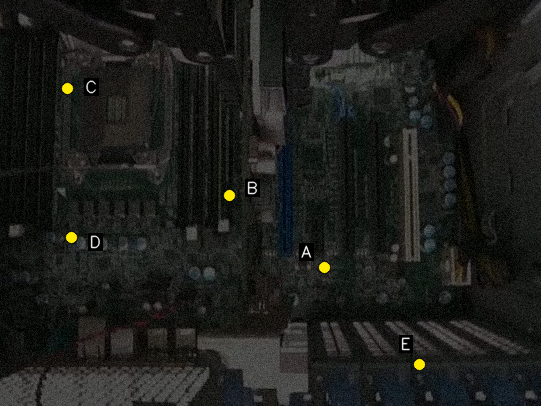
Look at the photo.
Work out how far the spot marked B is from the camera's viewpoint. approximately 11.3 in
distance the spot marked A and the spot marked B approximately 3.1 in
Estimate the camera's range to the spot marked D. approximately 11.6 in
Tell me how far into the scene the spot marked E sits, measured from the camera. approximately 6.7 in
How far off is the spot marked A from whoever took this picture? approximately 11.1 in
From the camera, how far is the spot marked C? approximately 12.0 in
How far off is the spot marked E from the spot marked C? approximately 11.2 in
